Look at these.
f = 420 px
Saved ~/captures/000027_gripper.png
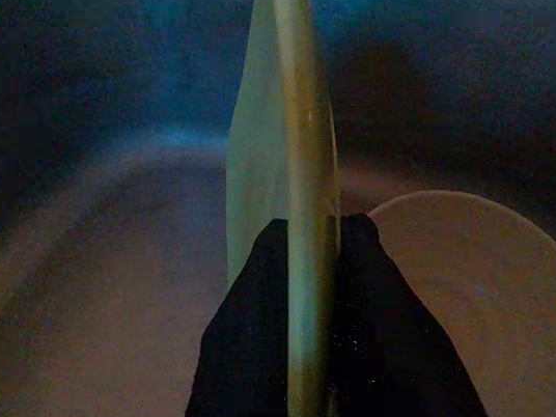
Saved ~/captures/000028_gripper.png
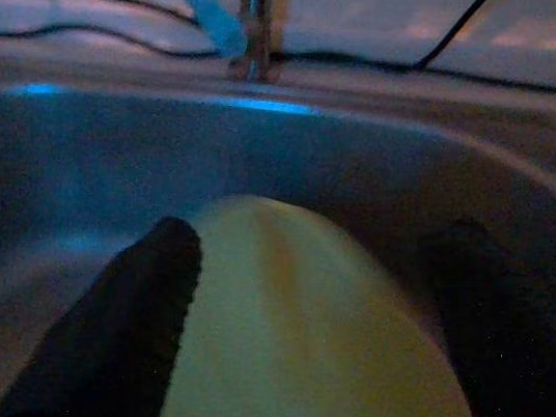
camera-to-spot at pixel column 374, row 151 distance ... 30.0 cm
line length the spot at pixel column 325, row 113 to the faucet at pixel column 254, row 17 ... 9.9 cm
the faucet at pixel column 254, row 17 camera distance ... 32.3 cm
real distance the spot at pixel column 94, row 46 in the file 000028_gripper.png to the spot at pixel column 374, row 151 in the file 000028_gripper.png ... 26.9 cm
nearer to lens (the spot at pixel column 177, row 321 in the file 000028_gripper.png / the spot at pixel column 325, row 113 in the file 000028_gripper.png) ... the spot at pixel column 177, row 321 in the file 000028_gripper.png
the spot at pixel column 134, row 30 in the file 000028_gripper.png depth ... 36.8 cm
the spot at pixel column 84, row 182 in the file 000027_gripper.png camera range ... 35.5 cm
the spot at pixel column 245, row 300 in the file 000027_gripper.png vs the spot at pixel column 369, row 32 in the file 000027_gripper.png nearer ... the spot at pixel column 245, row 300 in the file 000027_gripper.png
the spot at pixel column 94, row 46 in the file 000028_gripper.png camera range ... 37.3 cm
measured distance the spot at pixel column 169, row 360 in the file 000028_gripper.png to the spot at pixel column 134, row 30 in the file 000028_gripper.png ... 36.2 cm
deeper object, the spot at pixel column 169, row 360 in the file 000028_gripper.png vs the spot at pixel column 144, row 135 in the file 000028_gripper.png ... the spot at pixel column 144, row 135 in the file 000028_gripper.png
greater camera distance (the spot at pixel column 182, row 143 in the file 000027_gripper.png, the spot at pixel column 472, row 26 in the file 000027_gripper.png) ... the spot at pixel column 182, row 143 in the file 000027_gripper.png
